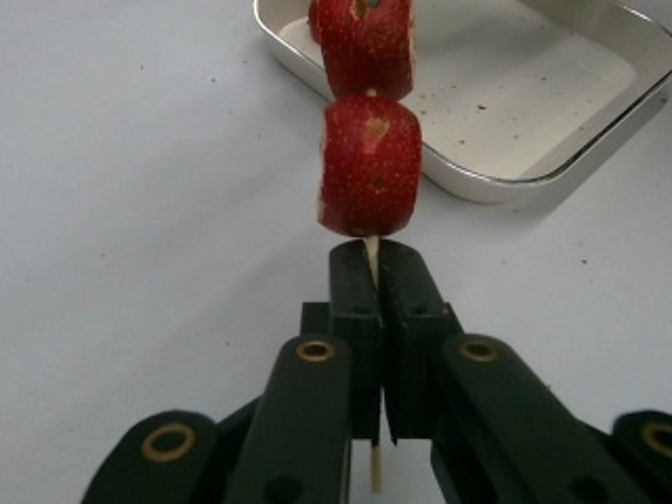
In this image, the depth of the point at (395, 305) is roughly 3.1 inches.
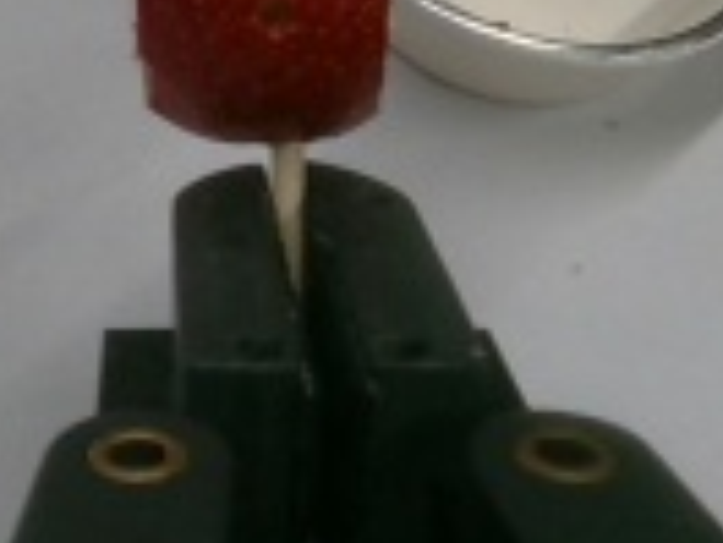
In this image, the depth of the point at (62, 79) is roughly 5.9 inches.
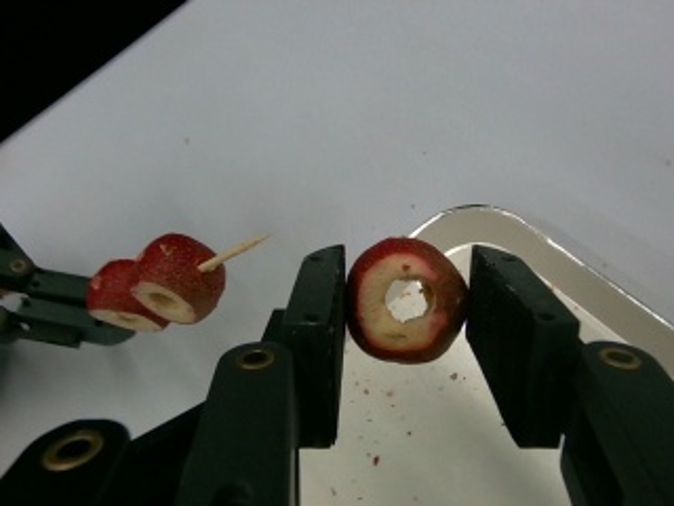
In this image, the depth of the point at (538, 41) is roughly 9.4 inches.
